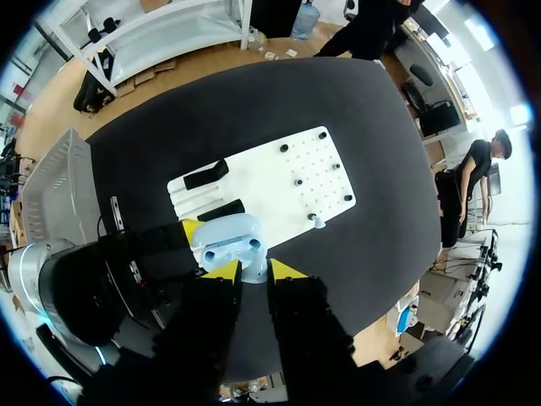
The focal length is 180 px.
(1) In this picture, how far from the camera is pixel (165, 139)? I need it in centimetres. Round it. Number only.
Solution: 27
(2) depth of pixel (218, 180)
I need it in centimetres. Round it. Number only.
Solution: 27
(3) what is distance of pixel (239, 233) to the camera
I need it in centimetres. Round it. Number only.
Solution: 11
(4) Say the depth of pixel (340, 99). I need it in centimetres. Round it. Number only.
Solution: 32
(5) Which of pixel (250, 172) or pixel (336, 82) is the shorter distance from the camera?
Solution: pixel (250, 172)
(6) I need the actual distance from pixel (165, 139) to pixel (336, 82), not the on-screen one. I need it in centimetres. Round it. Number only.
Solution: 38
